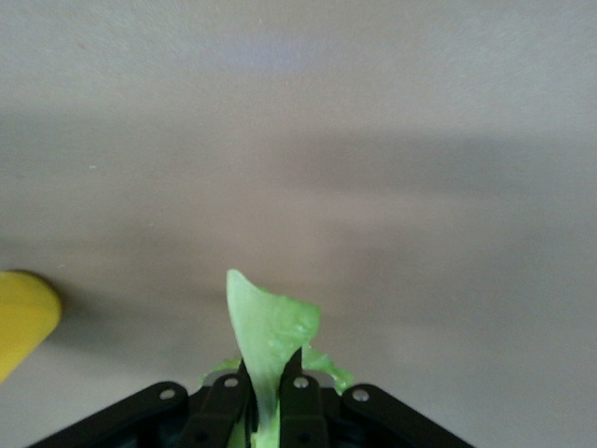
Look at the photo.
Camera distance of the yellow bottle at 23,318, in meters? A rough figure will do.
0.19 m
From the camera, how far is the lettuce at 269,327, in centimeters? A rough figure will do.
15 cm
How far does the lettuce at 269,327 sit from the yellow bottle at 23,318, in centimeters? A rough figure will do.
14 cm
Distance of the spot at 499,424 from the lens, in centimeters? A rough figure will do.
26 cm
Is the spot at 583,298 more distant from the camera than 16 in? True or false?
false
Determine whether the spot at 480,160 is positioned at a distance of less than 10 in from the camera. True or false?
true
